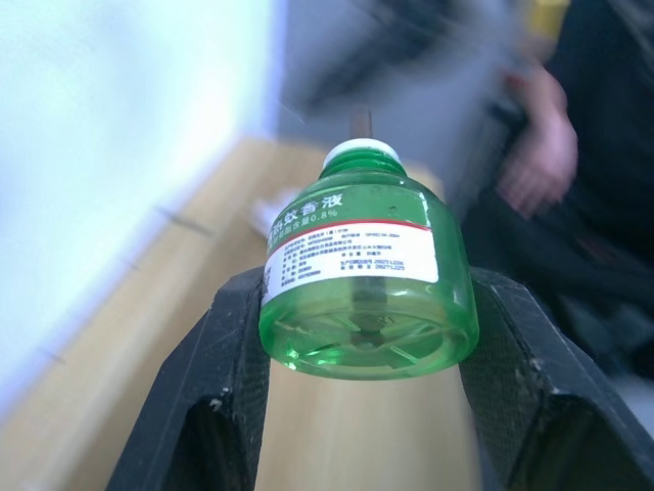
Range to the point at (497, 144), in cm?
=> 89.6 cm
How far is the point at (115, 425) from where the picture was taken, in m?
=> 0.242 m
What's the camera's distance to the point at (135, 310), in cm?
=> 30.6 cm
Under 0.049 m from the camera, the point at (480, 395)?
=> No
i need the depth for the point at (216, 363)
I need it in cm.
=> 6.2 cm
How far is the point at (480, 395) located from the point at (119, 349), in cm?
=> 27.4 cm
